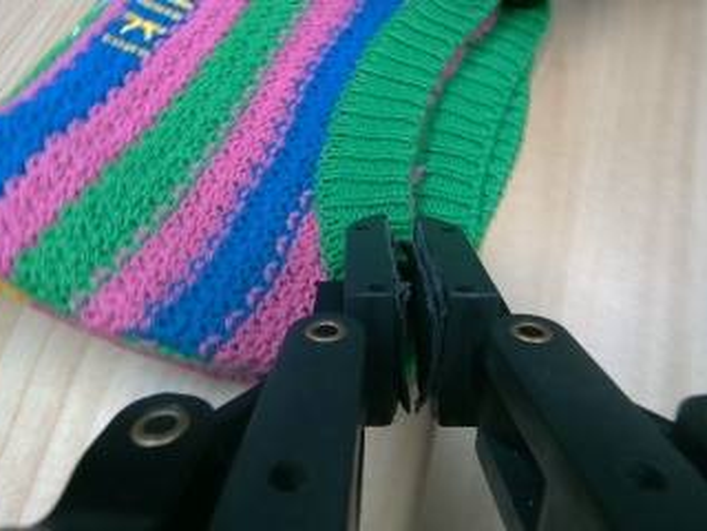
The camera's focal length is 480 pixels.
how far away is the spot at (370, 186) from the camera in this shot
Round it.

Depth: 11 centimetres.

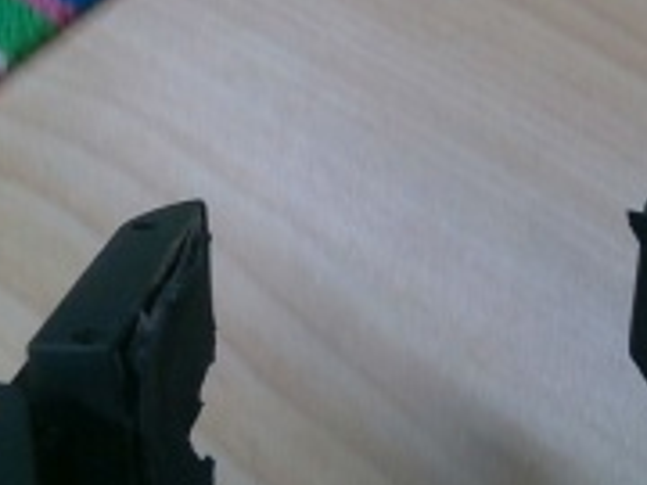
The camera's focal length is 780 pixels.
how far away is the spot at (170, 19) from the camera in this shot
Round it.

Depth: 18 centimetres.

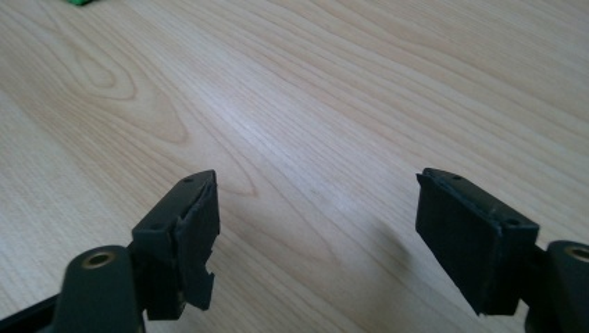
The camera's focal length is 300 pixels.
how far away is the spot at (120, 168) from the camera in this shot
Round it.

Depth: 13 centimetres.

